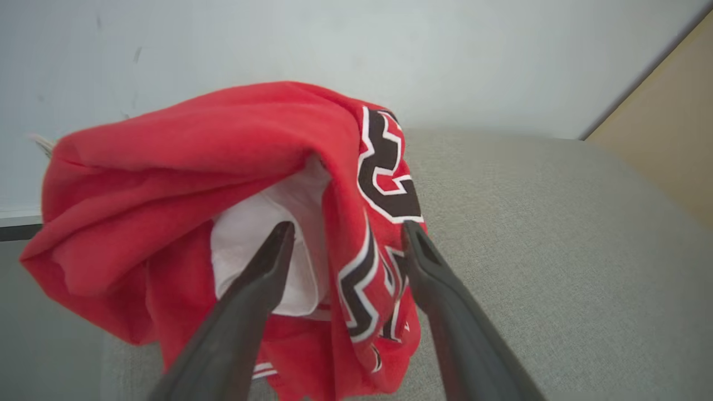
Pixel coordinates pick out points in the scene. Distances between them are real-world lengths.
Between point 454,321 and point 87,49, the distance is 47.9 cm.
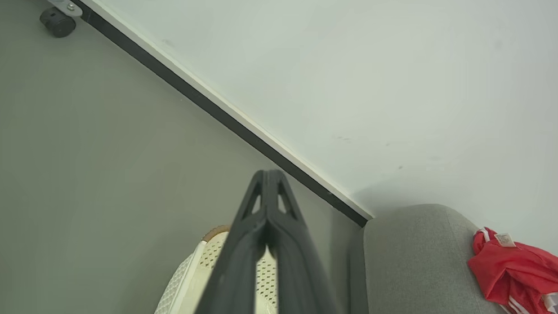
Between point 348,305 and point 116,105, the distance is 75.3 cm.
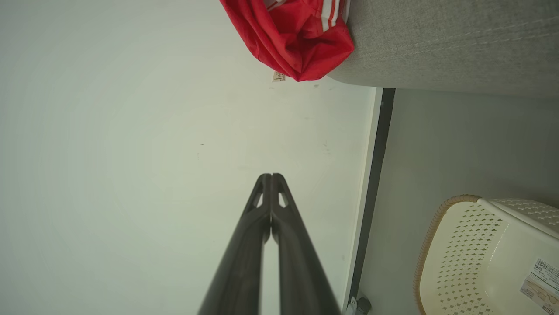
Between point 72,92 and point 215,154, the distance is 39.6 cm.
